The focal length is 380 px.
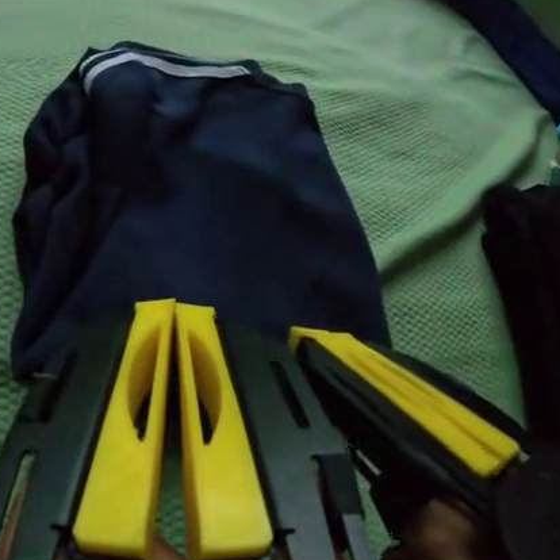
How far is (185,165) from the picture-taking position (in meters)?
0.229

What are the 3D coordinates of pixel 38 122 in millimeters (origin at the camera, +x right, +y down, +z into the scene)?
(-135, -98, 183)

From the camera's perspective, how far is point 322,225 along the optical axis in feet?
0.838

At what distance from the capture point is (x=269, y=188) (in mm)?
251

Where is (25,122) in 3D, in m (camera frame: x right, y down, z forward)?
(-0.174, -0.121, 0.219)

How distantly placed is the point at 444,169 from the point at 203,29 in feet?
0.974

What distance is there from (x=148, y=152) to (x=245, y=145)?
0.265ft

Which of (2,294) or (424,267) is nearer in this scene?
(2,294)

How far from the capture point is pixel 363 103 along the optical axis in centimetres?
39.0

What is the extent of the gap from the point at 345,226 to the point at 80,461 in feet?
0.747

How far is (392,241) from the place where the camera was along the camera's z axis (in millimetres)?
302

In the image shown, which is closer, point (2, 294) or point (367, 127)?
point (2, 294)

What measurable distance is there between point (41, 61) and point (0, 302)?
0.229 meters

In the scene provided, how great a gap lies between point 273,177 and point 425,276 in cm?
14.7

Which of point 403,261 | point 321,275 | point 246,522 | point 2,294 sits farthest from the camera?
point 403,261

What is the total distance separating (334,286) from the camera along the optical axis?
246 millimetres

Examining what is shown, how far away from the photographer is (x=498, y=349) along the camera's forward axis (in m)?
0.313

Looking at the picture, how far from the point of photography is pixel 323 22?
0.510m

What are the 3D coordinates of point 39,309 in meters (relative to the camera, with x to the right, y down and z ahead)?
(-0.109, 0.011, 0.150)

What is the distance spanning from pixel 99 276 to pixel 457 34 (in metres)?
1.062

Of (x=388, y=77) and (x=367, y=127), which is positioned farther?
(x=388, y=77)

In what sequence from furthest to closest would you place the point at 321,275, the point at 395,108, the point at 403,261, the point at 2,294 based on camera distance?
the point at 395,108 > the point at 403,261 > the point at 321,275 > the point at 2,294

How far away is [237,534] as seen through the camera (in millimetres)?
58
